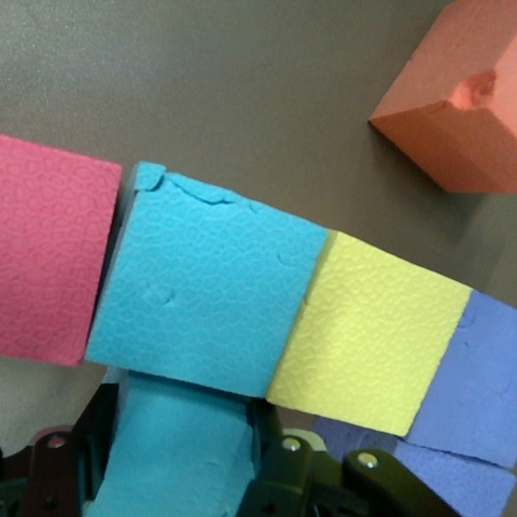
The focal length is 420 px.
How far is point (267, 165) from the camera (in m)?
0.183
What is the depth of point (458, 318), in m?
0.145
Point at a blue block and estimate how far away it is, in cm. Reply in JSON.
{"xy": [212, 266], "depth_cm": 12.2}
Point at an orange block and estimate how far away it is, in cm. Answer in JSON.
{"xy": [466, 108], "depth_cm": 14.4}
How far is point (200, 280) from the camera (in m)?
0.122
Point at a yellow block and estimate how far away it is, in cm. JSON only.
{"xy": [377, 317], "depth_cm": 13.7}
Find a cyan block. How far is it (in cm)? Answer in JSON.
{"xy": [181, 449], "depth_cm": 13.4}
